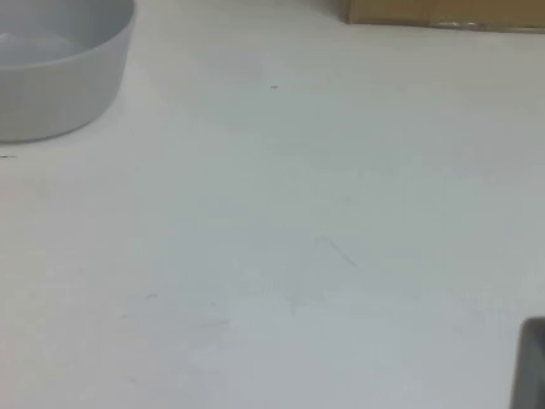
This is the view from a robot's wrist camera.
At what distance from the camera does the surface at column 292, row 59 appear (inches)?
17.8 in
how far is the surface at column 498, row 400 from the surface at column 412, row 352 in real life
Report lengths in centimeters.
3.4 cm
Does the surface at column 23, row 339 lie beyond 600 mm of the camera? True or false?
False
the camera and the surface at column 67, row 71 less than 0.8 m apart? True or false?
True
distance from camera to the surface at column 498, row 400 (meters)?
0.269 m
